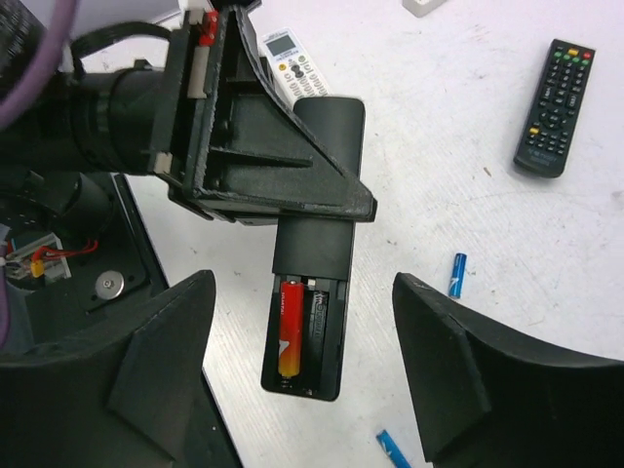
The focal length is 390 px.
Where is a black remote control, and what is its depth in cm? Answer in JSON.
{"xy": [542, 150], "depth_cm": 38.1}
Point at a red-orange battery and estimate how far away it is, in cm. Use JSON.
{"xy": [291, 304], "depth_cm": 17.6}
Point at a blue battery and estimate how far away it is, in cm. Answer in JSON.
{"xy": [460, 258], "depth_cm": 36.5}
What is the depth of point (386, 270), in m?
0.375
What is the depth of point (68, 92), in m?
0.201
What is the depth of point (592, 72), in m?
0.438
